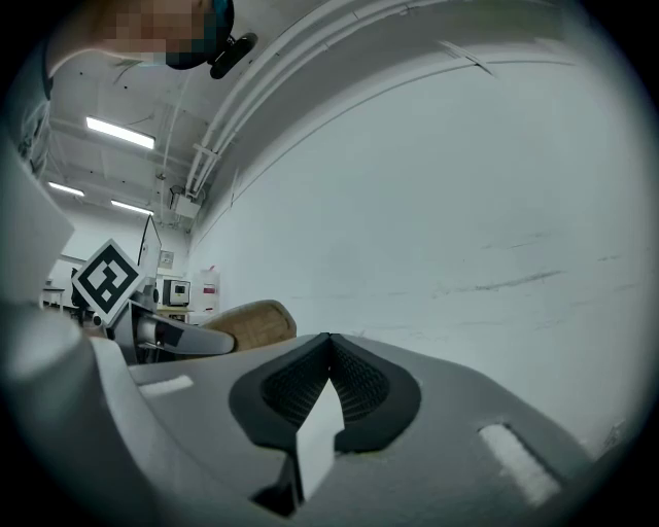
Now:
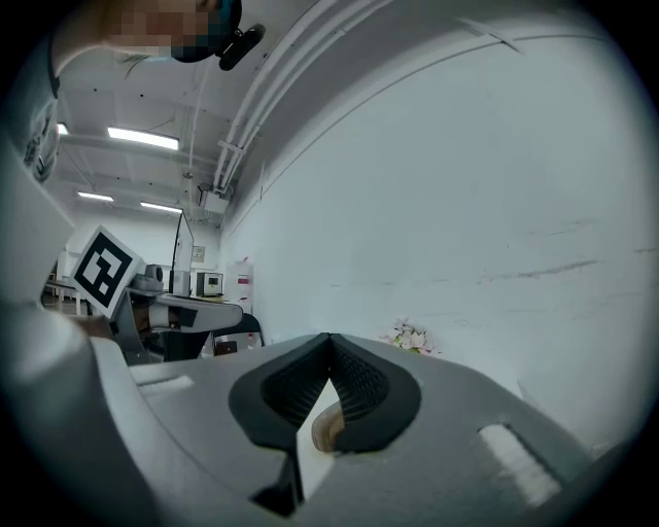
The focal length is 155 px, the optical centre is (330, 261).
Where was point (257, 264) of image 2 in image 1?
[224, 273]
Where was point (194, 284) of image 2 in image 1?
[160, 292]
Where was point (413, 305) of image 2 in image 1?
[370, 317]
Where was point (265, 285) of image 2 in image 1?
[231, 295]
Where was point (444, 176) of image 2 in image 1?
[403, 191]
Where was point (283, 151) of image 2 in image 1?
[257, 159]
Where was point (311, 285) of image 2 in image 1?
[274, 297]
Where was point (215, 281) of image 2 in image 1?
[182, 289]
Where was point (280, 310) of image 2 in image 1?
hidden
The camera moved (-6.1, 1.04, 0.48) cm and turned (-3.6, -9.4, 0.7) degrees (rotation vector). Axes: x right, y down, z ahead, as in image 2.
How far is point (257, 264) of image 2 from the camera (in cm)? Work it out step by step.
In image 1: (224, 273)
Lens distortion: too large to triangulate
Estimated depth: about 152.0 cm
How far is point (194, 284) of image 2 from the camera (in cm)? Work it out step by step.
In image 1: (160, 292)
Lens distortion: too large to triangulate
Estimated depth: about 389.5 cm
